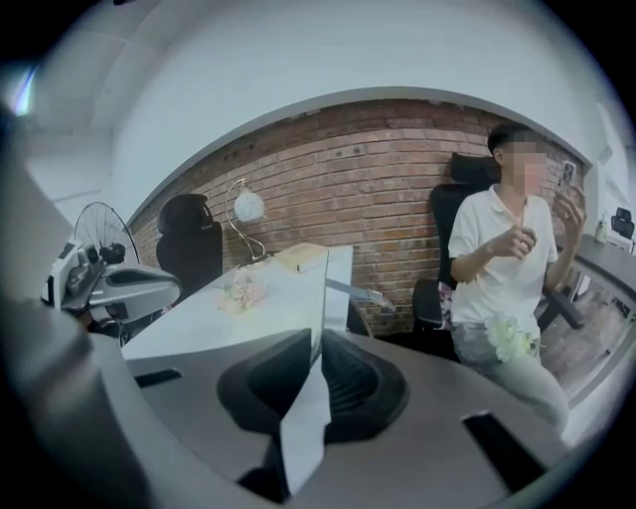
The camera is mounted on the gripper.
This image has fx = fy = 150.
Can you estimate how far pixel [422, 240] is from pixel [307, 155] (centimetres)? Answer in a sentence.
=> The distance from pixel [307, 155] to pixel [422, 240] is 71.6 centimetres.
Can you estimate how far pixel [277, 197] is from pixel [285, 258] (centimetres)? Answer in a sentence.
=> The distance from pixel [285, 258] to pixel [277, 197] is 37.0 centimetres.
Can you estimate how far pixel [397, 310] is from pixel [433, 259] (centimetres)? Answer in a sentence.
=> The distance from pixel [433, 259] to pixel [397, 310] is 37.5 centimetres.
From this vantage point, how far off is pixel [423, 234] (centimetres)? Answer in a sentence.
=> Pixel [423, 234] sits 66.7 centimetres from the camera.
